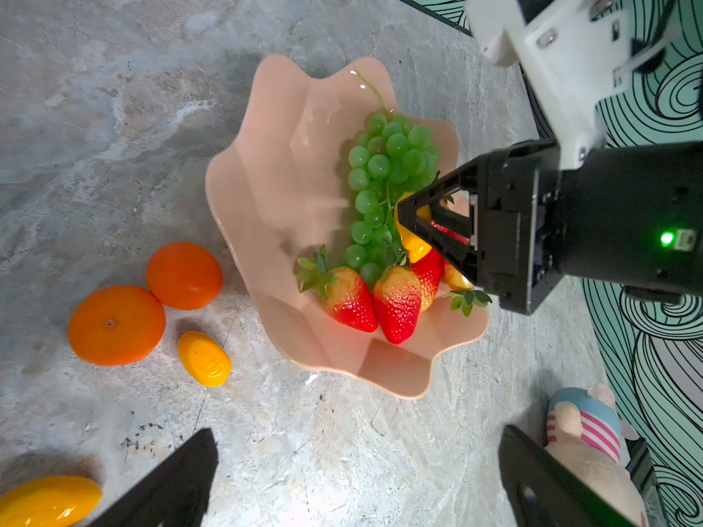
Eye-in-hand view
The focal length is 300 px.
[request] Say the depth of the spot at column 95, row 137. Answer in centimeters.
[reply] roughly 20.0 cm
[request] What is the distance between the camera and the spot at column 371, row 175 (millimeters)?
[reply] roughly 244 mm
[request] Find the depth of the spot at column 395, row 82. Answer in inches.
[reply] roughly 14.6 in
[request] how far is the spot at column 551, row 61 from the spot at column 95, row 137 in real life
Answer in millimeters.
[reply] roughly 263 mm
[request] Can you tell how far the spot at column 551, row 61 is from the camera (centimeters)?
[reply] roughly 12.7 cm
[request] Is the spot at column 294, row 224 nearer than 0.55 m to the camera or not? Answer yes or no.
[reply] yes
